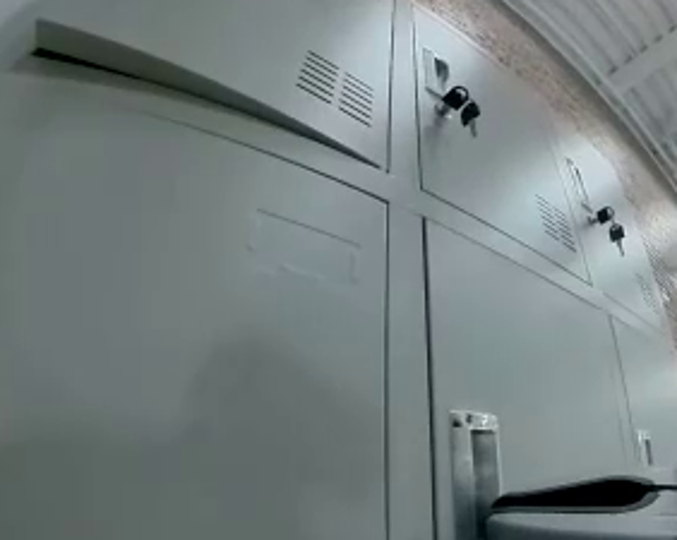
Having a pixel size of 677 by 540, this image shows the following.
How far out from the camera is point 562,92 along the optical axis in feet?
8.422

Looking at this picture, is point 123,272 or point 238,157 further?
point 238,157

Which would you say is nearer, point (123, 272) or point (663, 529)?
point (663, 529)

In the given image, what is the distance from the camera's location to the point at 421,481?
0.169 m

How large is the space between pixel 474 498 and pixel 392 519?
0.061 m

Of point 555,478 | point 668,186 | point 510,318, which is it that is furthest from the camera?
point 668,186

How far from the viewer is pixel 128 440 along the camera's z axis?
0.129 meters

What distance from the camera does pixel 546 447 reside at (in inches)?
8.67

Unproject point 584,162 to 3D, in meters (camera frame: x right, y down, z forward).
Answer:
(0.444, -0.226, 0.592)

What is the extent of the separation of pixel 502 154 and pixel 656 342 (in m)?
0.384

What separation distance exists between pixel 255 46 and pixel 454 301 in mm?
245

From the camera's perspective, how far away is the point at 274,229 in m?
0.213

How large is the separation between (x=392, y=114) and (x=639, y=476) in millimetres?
343

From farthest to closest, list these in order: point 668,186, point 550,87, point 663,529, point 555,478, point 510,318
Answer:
point 668,186
point 550,87
point 510,318
point 555,478
point 663,529

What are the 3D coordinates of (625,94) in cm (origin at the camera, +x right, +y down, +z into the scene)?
(357.4, -257.2, 385.1)

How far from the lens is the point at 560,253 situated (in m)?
0.371

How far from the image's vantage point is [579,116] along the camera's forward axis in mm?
2501

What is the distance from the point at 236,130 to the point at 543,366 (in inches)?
11.44

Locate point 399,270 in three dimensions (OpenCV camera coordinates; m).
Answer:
(0.040, -0.001, 0.241)

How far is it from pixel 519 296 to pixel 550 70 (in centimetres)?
341.4

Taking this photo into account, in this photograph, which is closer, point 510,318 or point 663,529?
point 663,529

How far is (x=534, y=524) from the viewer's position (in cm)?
12.8

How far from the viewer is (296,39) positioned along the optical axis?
309 mm
